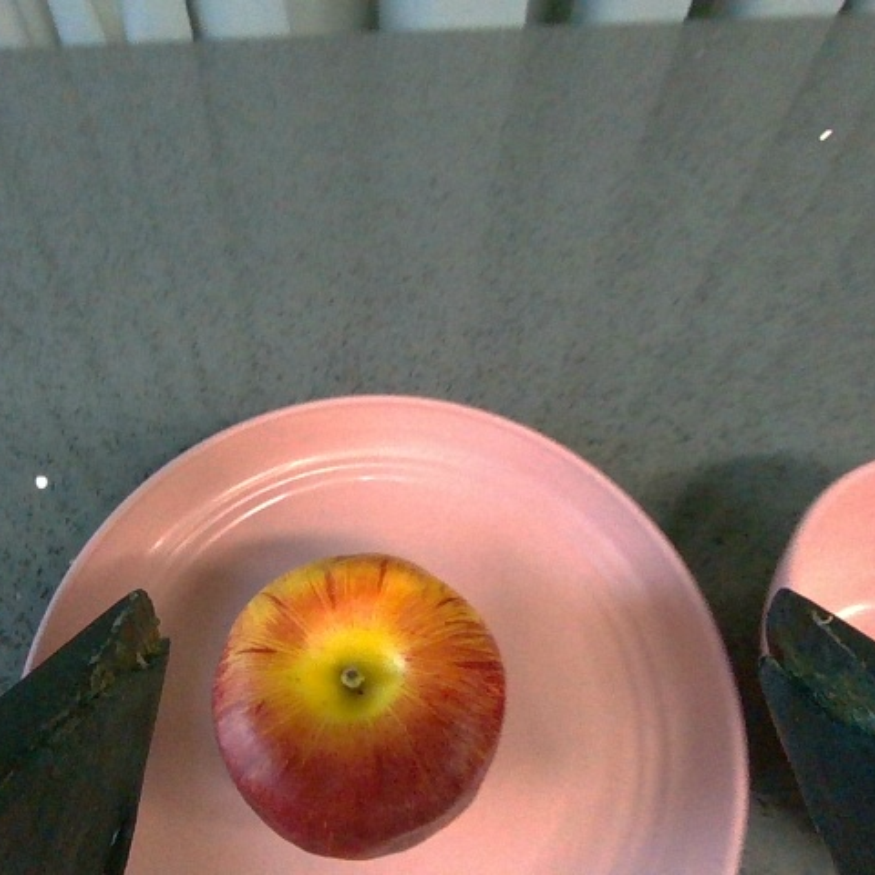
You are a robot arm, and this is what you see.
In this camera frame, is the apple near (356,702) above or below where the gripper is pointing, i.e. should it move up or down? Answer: Down
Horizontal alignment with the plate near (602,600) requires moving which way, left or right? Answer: Right
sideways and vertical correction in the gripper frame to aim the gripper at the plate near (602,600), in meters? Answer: Right 0.062 meters and down 0.090 meters
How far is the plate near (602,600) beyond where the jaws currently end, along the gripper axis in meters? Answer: ~0.101 meters
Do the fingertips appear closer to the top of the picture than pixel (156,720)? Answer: Yes
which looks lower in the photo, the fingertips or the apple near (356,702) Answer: The apple near (356,702)
